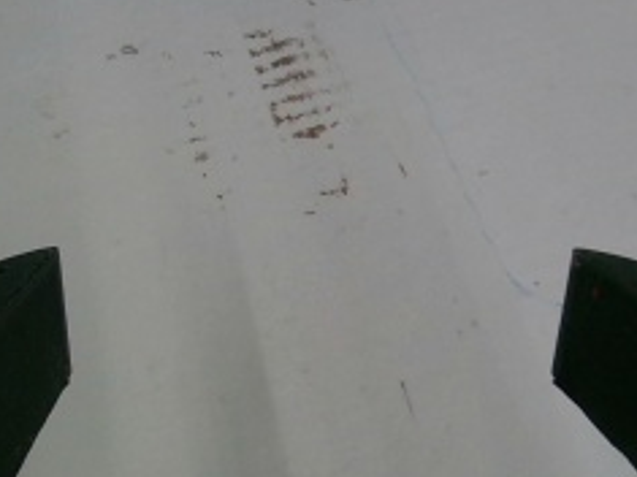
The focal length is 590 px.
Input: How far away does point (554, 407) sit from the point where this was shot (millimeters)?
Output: Looks like 249 mm.
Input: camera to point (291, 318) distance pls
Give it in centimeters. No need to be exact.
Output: Approximately 25 cm.
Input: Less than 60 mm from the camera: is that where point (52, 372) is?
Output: nope
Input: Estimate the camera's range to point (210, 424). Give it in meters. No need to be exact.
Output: Close to 0.23 m.
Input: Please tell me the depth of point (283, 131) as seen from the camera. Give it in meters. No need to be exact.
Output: It's about 0.29 m away.
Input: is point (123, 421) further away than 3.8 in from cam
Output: yep
